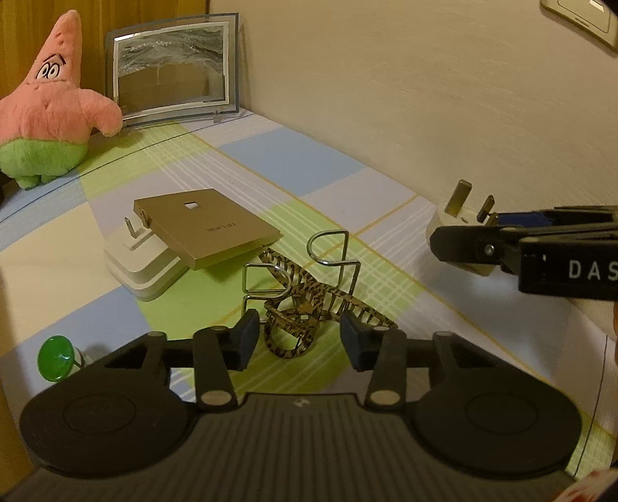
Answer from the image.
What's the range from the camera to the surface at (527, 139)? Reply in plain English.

In this image, the depth of the surface at (527, 139) is roughly 191 millimeters.

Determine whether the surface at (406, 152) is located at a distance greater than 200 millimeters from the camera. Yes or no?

yes

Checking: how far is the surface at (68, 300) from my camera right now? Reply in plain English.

The distance between the lens and the surface at (68, 300) is 170 millimeters.

